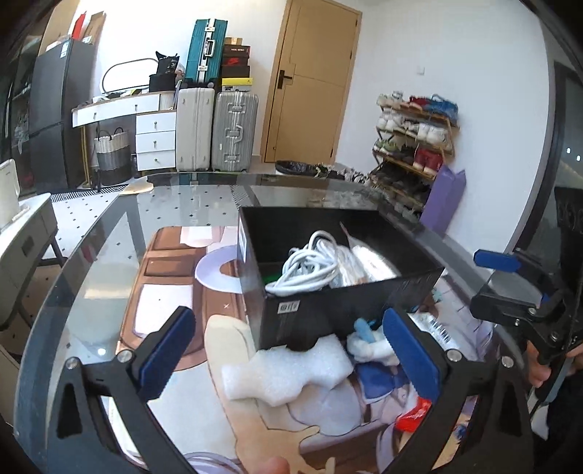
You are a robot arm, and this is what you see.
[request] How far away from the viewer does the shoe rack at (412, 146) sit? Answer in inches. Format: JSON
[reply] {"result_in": 58.5}
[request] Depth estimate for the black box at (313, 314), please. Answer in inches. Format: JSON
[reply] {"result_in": 5.6}
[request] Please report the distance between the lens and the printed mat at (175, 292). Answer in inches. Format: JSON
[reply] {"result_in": 7.9}
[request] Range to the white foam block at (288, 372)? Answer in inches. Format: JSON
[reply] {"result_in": 5.2}
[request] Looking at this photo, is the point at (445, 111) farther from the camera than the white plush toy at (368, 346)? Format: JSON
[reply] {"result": true}
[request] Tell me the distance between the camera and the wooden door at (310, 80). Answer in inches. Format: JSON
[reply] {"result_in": 77.6}
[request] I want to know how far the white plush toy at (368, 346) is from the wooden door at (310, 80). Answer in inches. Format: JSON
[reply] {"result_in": 102.1}
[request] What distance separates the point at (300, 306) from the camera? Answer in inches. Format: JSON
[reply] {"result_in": 5.2}
